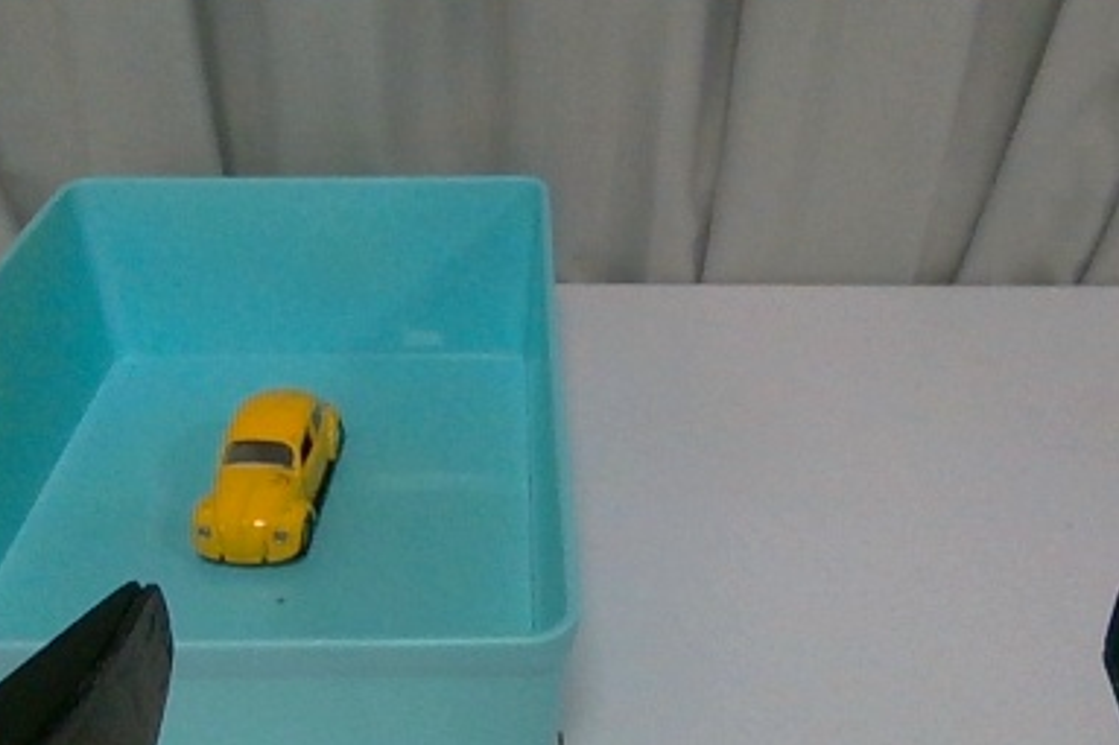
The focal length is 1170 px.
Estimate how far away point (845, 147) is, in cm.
63.3
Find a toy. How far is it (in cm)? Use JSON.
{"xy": [279, 448], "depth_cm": 47.5}
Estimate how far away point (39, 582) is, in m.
0.465
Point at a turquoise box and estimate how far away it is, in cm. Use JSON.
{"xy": [13, 463], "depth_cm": 49.5}
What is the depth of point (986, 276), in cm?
70.4
